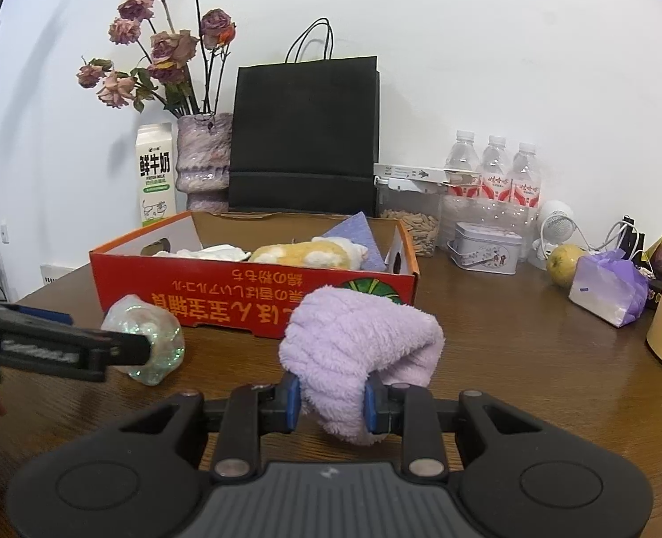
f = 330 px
So is point (274, 144) further from the camera than 90 cm, would you say? True or false?
False
How far is point (271, 118) to point (434, 93) (cm)?
30.1
I'd like to know which is nearer the camera: point (434, 93) or point (417, 367).
point (417, 367)
what is distance between point (230, 432) and point (475, 227)
Give it in cm.
51.2
For this image, determine the depth of point (230, 432). Give it in cm.
6.6
Determine whether point (436, 427) is positioned farther from the camera than point (475, 227). True or false?
False
